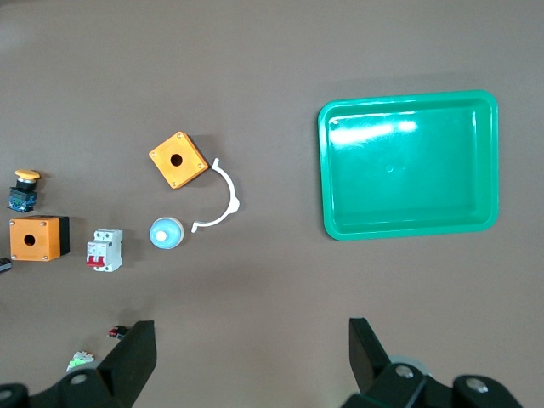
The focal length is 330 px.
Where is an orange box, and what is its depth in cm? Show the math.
Position in the image: (176, 157)
Edge pixels: (165, 141), (192, 179)
Span in pixels = √((192 − 165)² + (179 − 141)²) = 47 px
Actual span ≈ 8.1 cm
Distance from the camera = focal length × actual span / span in pixels = 330 × 8.1 / 47 = 56.9 cm
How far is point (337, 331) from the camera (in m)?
0.678
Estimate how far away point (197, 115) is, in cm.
63.9
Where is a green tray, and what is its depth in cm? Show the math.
Position in the image: (410, 161)
Edge pixels: (321, 171), (498, 159)
Span in pixels = √((498 − 321)² + (171 − 159)²) = 177 px
Actual span ≈ 33.3 cm
Distance from the camera = focal length × actual span / span in pixels = 330 × 33.3 / 177 = 62.1 cm
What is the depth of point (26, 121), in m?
0.645
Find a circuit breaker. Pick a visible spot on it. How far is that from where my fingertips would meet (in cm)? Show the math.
Where the fingertips would meet: pixel (252, 325), depth ≈ 16.4 cm
Circuit breaker: pixel (104, 257), depth ≈ 60.2 cm
Forward = object depth − fingertip depth = 60.2 − 16.4 = 43.8 cm
Right of the fingertips ≈ -30.0 cm
Down from the fingertips ≈ 3.6 cm
Distance = √(forward² + right² + down²) = √(43.8² + (-30.0)² + 3.6²) = 53.2 cm
